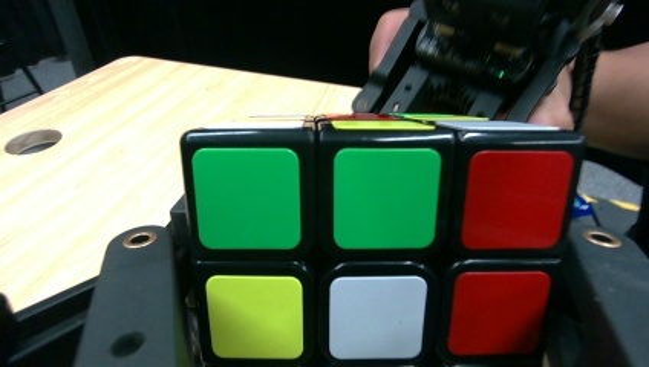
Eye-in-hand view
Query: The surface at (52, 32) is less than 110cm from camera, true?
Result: No.
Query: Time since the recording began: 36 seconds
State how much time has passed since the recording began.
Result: 36 seconds have passed since the recording began.
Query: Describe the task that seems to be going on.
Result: A robot gripper seems to be holding or handling a Rubik's-style puzzle cube.
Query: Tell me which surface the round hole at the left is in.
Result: the light wooden tabletop
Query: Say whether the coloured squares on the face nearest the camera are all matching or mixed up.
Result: mixed up
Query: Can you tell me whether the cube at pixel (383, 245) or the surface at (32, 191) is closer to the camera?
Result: I'd say the cube at pixel (383, 245).
